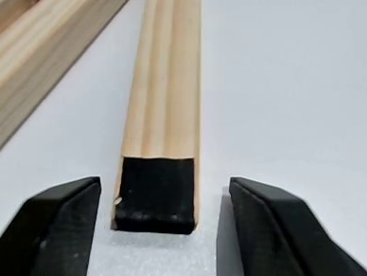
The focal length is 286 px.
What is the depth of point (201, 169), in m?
0.112
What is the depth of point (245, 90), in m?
0.133
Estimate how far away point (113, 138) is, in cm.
12.0
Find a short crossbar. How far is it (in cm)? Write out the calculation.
Pixel: (164, 85)
Edges: (131, 92), (199, 99)
Apparent span = sqrt((199 - 131)^2 + (99 - 92)^2) = 68 px
Actual span ≈ 2.8 cm
Distance from the camera = focal length * actual span / apparent span = 286 * 2.8 / 68 = 11.8 cm
